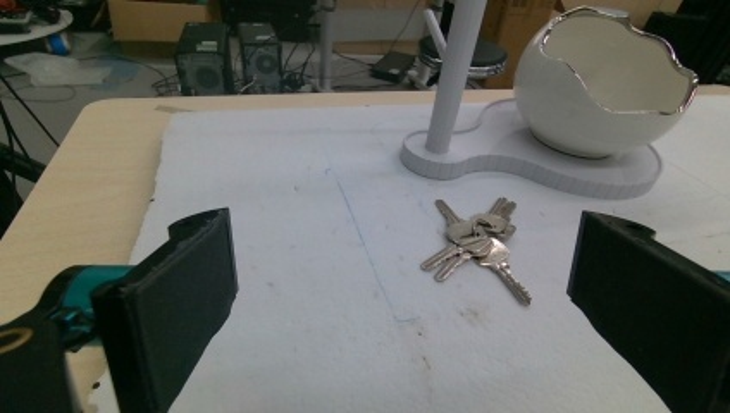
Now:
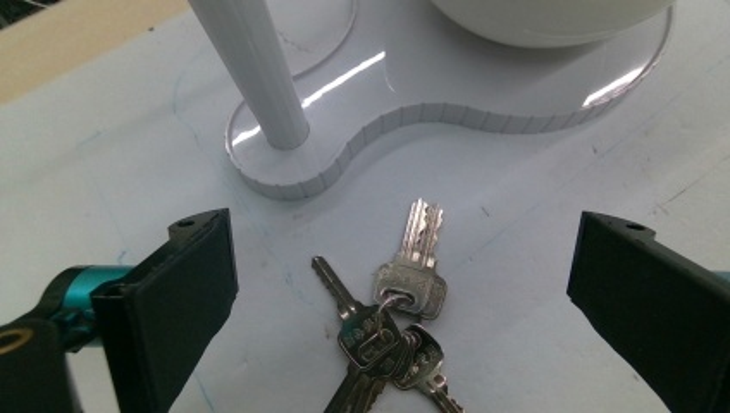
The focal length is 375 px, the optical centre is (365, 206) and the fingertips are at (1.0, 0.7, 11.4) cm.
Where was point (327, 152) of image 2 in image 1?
[458, 157]
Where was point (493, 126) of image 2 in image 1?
[551, 181]
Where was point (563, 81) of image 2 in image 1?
[595, 173]
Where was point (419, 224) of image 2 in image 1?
[502, 204]
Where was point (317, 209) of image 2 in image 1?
[443, 185]
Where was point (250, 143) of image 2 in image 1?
[417, 144]
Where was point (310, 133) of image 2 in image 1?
[449, 151]
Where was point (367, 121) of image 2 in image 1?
[481, 153]
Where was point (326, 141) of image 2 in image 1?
[457, 156]
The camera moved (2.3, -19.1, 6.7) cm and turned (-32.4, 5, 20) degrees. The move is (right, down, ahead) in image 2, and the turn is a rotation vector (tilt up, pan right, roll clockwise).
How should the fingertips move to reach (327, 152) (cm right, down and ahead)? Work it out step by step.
In image 1: (458, 157)
Lens distortion: small
With the camera's turn undone = (458, 157) rotated by (32.4, -5, -20) degrees = (374, -135)
Parallax in y = -135 - 152 = -287 px
Pixels from centre = -135 - 206 = -341 px
Depth = (focal length × move down - pixels from centre × move ahead) / parallax = (375 × (-19.1) - (-341) × 6.7) / (-287) = (-7162.5 - (-2284.7)) / (-287) = -4877.8 / (-287) = 17.0 cm
Right of the camera = (x - centre x) × depth / focal length = (327 - 365) × 17.0 / 375 = -1.7 cm
Down from the camera = (y - centre y) × depth / focal length = (152 - 206) × 17.0 / 375 = -2.4 cm
From the fingertips = (right, down, depth) - fingertips = (-1.7, -2.4, 17.0) - (1.0, 0.7, 11.4) = (-2.7, -3.1, 5.6) cm
Would the fingertips close on that exact spot? no
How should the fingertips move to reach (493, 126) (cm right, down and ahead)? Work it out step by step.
In image 1: (551, 181)
Lens distortion: small
With the camera's turn undone = (551, 181) rotated by (32.4, -5, -20) degrees = (491, -138)
Parallax in y = -138 - 126 = -264 px
Pixels from centre = -138 - 206 = -344 px
Depth = (focal length × move down - pixels from centre × move ahead) / parallax = (375 × (-19.1) - (-344) × 6.7) / (-264) = (-7162.5 - (-2304.8)) / (-264) = -4857.7 / (-264) = 18.4 cm
Right of the camera = (x - centre x) × depth / focal length = (493 - 365) × 18.4 / 375 = 6.3 cm
Down from the camera = (y - centre y) × depth / focal length = (126 - 206) × 18.4 / 375 = -3.9 cm
From the fingertips = (right, down, depth) - fingertips = (6.3, -3.9, 18.4) - (1.0, 0.7, 11.4) = (5.3, -4.6, 7.0) cm
Would the fingertips close on that exact spot? no
